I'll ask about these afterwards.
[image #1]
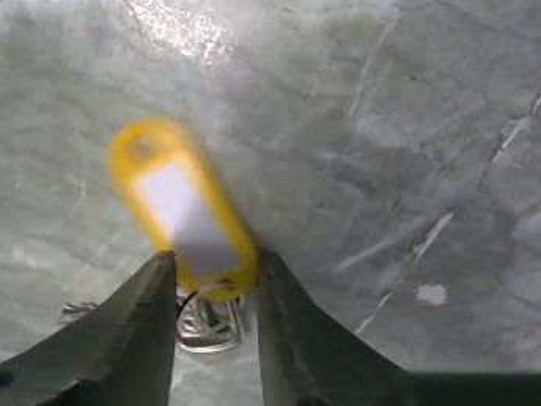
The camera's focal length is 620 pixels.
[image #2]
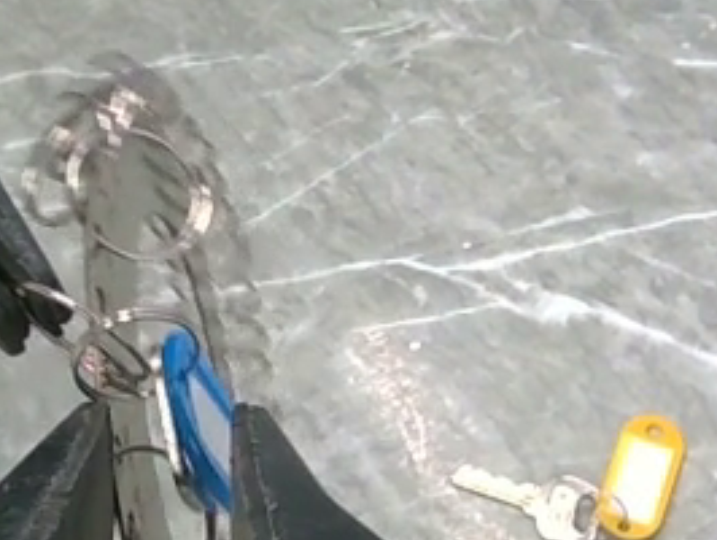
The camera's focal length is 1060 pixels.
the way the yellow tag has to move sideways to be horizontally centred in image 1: right.
